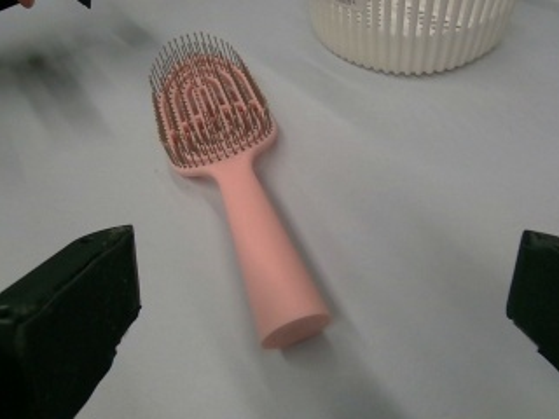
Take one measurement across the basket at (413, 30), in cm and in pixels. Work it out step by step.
Physical span: about 12.5 cm
Edge pixels: (318, 37), (502, 37)
Span in the image = 502 - 318 = 184 px
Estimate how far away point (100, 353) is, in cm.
7.3
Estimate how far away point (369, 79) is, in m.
0.265
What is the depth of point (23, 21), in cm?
42.1
